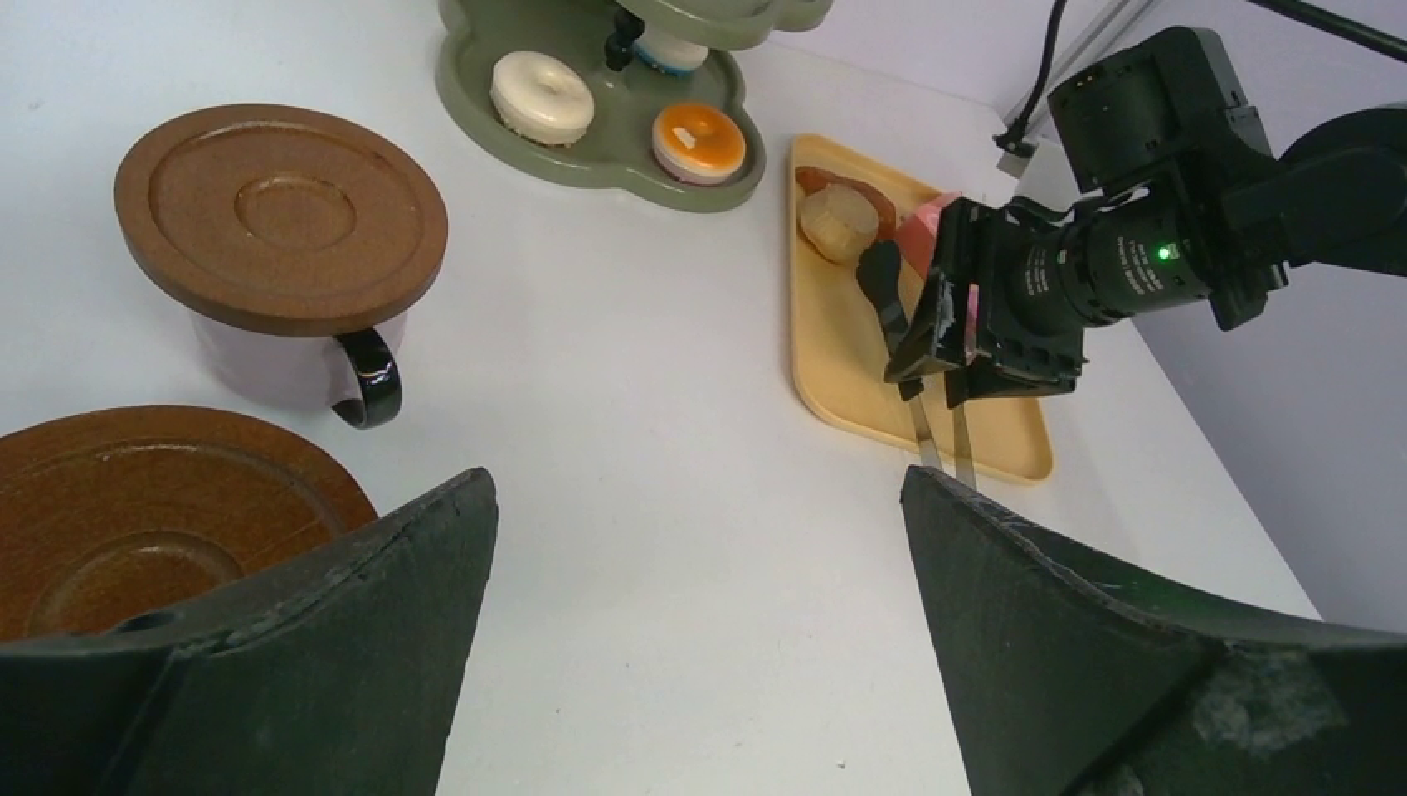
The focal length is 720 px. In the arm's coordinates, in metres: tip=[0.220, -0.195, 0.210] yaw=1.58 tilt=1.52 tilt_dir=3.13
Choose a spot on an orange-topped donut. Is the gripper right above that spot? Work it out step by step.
Orange-topped donut: pixel (701, 145)
Where the gripper would land: (491, 702)
Offset right in the picture ≈ 0.076 m
Offset up in the picture ≈ 0.381 m
Picture right, in the arm's axes = (cos(yaw), sin(yaw)) = (cos(1.58), sin(1.58)) = (-0.009, 1.000)
Picture up, in the arm's axes = (-sin(yaw), cos(yaw)) = (-1.000, -0.009)
Move = offset right × picture right + offset up × picture up = 0.076 × (-0.009, 1.000) + 0.381 × (-1.000, -0.009) = (-0.382, 0.073) m
Goal = tip + move = (0.220, -0.195) + (-0.382, 0.073) = (-0.162, -0.122) m
Distance to move = √((-0.382)² + 0.073²) = 0.389 m
Lined up (within 0.02 m)? 0.389 ≥ 0.02, so no
